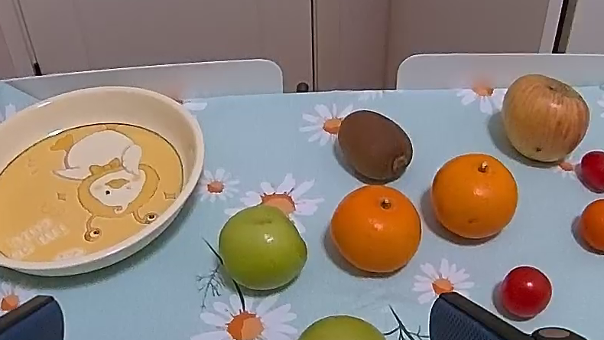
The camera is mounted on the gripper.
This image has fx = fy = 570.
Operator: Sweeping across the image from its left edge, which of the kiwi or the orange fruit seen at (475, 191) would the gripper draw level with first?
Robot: the kiwi
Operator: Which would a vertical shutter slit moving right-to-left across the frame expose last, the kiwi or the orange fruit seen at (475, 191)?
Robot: the kiwi
